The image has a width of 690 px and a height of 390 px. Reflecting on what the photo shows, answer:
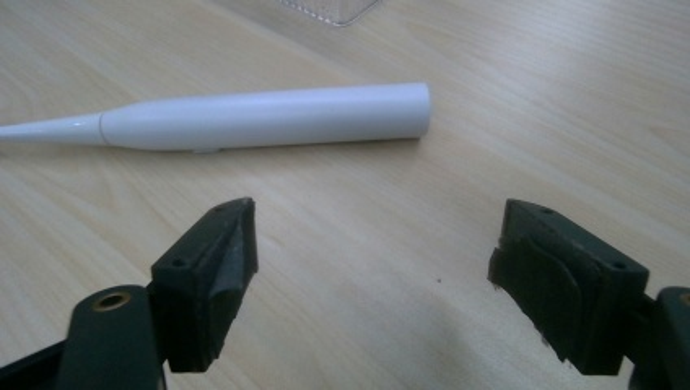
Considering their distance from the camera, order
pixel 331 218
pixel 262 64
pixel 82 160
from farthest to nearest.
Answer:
1. pixel 262 64
2. pixel 82 160
3. pixel 331 218

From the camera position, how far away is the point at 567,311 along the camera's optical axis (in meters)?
0.072

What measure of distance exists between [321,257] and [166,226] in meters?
0.070

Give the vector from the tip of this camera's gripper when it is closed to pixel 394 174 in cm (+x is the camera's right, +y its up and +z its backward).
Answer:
(1.4, 1.6, -5.0)

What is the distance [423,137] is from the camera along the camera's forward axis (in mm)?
174

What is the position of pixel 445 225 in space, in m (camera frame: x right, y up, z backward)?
(0.042, -0.013, -0.149)

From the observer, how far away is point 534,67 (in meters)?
0.197

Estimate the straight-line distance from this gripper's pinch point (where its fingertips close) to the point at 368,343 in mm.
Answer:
49

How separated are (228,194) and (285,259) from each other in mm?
43

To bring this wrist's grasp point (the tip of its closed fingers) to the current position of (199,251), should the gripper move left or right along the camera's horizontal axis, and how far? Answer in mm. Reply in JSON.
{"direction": "left", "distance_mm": 37}

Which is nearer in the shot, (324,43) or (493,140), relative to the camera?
(493,140)

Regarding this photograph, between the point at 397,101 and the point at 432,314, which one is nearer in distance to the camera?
the point at 432,314

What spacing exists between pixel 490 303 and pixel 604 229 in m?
0.061

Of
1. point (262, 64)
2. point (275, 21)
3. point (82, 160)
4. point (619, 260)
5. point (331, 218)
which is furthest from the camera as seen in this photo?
point (275, 21)

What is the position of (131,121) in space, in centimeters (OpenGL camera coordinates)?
(-9.6, 3.3, -15.7)

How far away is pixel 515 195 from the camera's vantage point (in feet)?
0.509

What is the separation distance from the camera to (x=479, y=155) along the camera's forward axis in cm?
16.7

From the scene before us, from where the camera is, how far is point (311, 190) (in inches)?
6.30

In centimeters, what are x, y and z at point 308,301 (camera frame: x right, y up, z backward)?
(-1.4, -4.1, -13.4)

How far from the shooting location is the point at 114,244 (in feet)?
0.493

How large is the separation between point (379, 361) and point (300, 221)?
0.063m

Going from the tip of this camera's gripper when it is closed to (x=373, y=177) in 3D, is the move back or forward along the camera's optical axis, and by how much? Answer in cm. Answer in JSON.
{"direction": "forward", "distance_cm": 5.0}

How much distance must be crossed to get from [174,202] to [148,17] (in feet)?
0.506

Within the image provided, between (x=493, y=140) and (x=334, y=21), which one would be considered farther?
(x=334, y=21)

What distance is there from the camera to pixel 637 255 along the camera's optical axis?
0.139 metres

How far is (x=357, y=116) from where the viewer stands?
0.155 m

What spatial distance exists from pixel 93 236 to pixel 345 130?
119 millimetres
